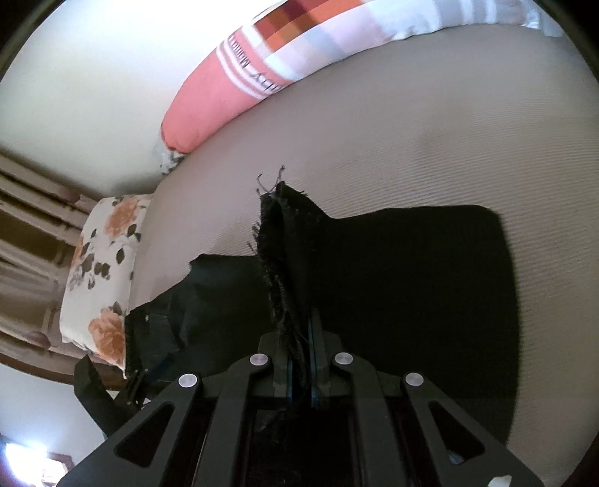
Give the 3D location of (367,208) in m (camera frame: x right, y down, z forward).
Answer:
(0.060, -0.039, 0.190)

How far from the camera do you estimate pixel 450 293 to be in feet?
0.382

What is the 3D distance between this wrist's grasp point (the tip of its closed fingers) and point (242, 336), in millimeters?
119

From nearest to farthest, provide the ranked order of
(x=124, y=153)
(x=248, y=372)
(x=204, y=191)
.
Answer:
(x=248, y=372)
(x=204, y=191)
(x=124, y=153)

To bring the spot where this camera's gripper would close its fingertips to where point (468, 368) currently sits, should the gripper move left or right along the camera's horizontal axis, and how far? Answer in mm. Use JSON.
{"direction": "right", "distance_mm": 99}

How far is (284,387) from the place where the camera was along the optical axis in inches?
2.69

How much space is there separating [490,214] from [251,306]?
225mm

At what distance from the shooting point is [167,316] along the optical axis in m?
0.321

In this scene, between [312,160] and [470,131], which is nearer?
[470,131]

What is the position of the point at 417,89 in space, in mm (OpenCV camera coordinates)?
(136, -188, 186)

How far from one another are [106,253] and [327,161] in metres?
0.766

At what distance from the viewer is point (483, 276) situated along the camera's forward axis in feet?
0.355

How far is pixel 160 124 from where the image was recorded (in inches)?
19.85

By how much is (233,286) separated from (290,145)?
191 mm

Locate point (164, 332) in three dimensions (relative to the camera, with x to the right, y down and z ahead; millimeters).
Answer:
(-215, 126, 316)

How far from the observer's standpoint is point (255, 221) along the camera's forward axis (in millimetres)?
275

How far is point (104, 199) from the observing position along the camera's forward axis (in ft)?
2.288

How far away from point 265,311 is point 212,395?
15.1cm

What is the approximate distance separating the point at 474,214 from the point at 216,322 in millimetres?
274

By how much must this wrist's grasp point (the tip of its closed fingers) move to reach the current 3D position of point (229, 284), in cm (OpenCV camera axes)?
(-7.8, -0.3, 12.4)

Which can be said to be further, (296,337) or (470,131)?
(470,131)

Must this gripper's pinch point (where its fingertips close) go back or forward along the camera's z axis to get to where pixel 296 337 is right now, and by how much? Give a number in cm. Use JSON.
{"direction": "back", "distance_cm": 3.5}

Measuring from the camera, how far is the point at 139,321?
0.369 metres

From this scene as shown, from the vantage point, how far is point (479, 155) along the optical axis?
0.135 m

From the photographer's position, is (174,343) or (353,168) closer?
(353,168)

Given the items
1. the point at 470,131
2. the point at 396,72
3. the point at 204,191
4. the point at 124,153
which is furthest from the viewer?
the point at 124,153
